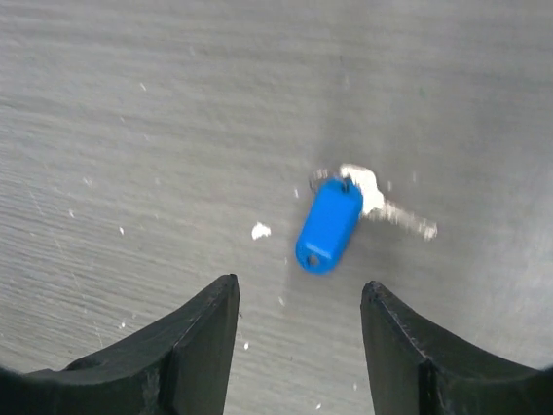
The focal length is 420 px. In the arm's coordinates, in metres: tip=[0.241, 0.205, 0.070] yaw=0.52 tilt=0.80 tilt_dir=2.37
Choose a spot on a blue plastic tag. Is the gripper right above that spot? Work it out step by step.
Blue plastic tag: pixel (333, 216)
Going straight down, the gripper lands at: (330, 264)
Offset right in the image ≈ 0.001 m
Offset up in the image ≈ 0.022 m
Image right, in the arm's axes = (cos(yaw), sin(yaw)) = (cos(0.52), sin(0.52)) = (0.868, 0.497)
Image up, in the arm's axes = (-sin(yaw), cos(yaw)) = (-0.497, 0.868)
Move = offset right · image right + offset up · image up = 0.001 · (0.868, 0.497) + 0.022 · (-0.497, 0.868) = (-0.010, 0.020) m
New position = tip + move = (0.241, 0.205) + (-0.010, 0.020) = (0.231, 0.225) m
Length of the move = √((-0.010)² + 0.020²) = 0.022 m
Lined up (within 0.02 m)? 0.022 ≥ 0.02, so no
